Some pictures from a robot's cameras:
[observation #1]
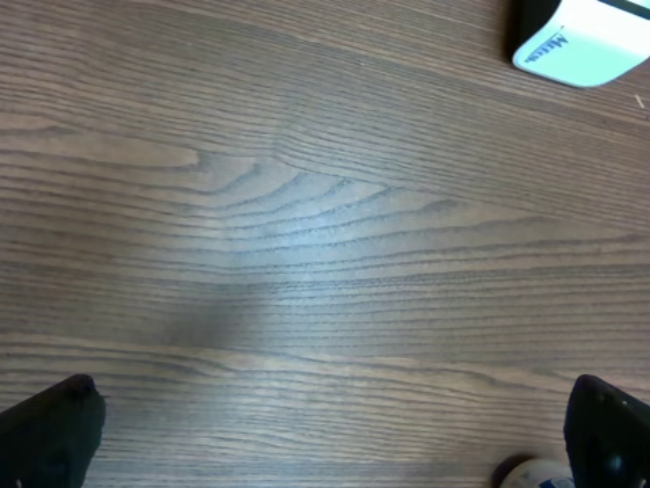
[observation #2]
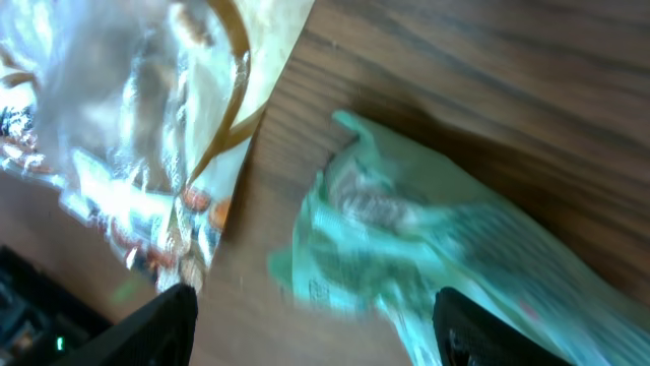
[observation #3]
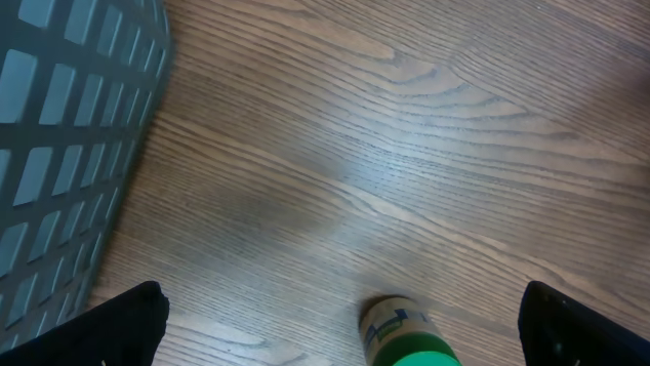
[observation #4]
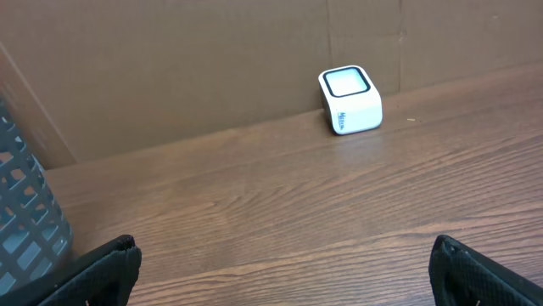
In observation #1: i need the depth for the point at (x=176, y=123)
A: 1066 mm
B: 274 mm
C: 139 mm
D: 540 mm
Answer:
B: 274 mm
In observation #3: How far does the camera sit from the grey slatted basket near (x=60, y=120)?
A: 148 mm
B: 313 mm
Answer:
A: 148 mm
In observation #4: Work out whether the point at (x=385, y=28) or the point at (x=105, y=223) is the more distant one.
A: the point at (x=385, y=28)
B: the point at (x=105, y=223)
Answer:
A: the point at (x=385, y=28)
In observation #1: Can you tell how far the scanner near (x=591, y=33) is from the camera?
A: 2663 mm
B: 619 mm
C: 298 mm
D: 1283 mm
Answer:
C: 298 mm
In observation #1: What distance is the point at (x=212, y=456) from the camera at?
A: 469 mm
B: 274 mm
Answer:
B: 274 mm
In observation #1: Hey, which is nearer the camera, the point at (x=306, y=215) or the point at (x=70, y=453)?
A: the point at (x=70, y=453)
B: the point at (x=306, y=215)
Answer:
A: the point at (x=70, y=453)
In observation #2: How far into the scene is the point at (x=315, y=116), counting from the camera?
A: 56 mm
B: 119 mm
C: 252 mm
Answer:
B: 119 mm
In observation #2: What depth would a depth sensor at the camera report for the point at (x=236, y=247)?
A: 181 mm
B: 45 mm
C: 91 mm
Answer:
A: 181 mm
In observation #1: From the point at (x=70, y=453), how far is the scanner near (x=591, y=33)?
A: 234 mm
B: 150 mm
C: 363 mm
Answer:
C: 363 mm
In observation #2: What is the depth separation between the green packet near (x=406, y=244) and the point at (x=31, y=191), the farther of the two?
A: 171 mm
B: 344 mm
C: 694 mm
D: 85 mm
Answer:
A: 171 mm
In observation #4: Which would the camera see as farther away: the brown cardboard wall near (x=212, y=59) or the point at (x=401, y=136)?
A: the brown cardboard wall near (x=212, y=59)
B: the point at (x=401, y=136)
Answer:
A: the brown cardboard wall near (x=212, y=59)
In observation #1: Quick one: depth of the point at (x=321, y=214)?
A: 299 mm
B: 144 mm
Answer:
A: 299 mm
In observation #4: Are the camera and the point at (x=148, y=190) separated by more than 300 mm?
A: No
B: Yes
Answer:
B: Yes
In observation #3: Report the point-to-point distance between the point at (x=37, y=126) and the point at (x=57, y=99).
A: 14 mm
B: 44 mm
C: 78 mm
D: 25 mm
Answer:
A: 14 mm
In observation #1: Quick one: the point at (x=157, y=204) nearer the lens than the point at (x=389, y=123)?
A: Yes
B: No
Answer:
A: Yes
